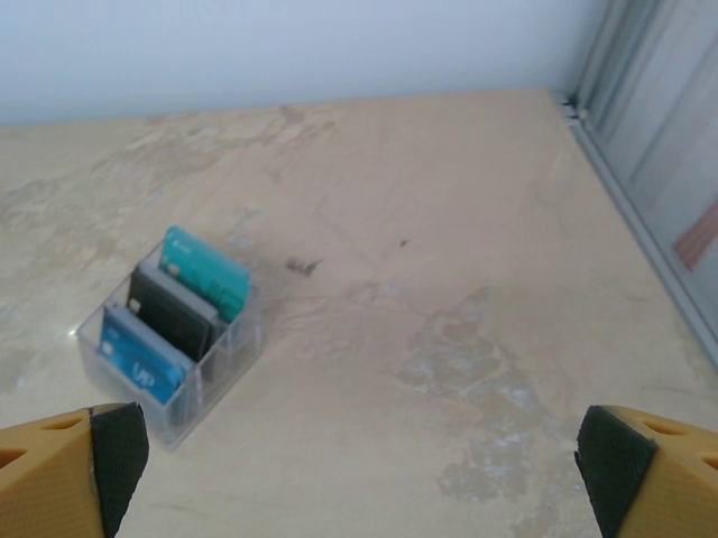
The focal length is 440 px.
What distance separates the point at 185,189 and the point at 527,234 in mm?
361

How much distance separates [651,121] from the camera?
1.587 ft

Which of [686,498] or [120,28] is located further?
[120,28]

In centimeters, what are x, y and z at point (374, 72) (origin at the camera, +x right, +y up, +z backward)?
(2.4, 26.6, -60.3)

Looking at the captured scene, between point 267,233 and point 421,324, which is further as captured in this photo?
point 267,233

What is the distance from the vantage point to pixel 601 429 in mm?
86

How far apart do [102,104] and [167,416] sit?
1.679 ft

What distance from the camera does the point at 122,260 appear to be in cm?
42.5

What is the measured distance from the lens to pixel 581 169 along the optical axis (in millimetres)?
478

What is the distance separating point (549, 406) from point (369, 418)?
0.434 ft

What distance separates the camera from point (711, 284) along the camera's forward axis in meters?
0.415

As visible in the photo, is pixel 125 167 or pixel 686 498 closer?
pixel 686 498

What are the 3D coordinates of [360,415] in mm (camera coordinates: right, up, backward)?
(3, -110, -325)

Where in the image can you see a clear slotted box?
[214,377]

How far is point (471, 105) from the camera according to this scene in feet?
1.828

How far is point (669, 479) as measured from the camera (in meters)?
0.068

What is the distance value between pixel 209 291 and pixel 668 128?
0.485m

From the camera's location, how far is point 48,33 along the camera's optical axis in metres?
0.537
